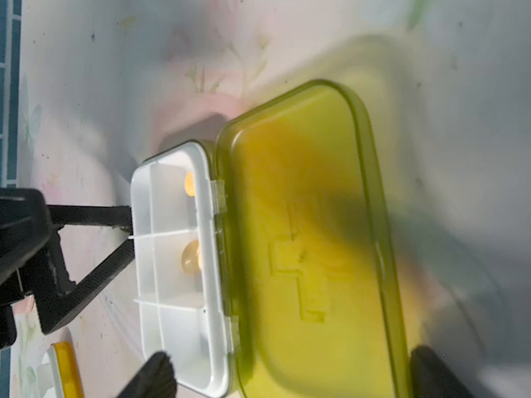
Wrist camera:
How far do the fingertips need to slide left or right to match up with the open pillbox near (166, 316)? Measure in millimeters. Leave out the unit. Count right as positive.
-48
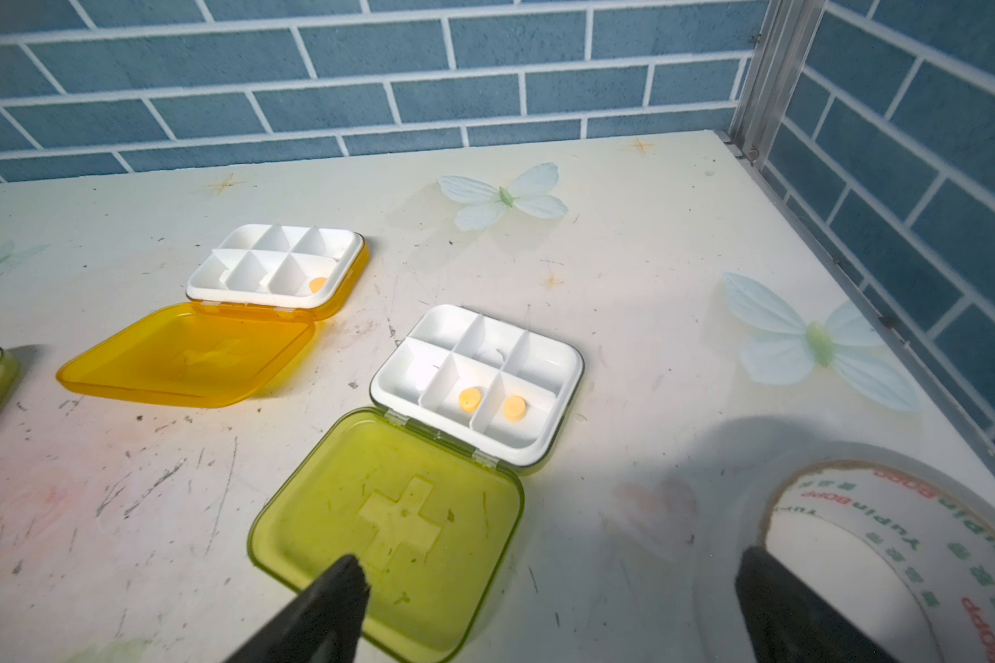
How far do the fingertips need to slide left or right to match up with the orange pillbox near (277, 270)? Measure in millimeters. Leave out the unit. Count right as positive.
-164
